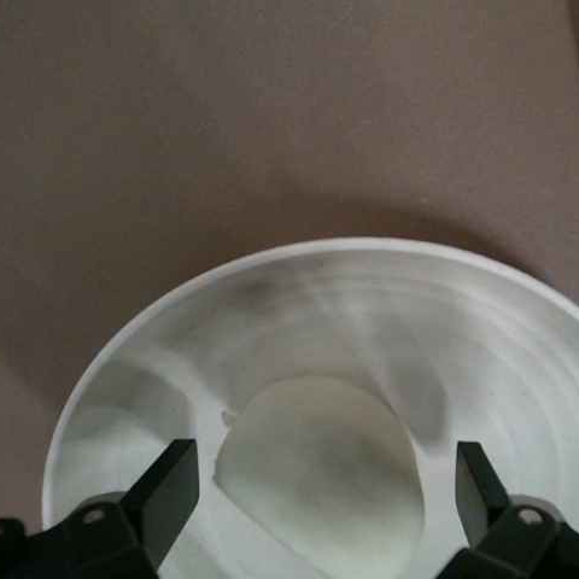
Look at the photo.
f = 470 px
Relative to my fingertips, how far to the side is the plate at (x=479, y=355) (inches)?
right by 2.0
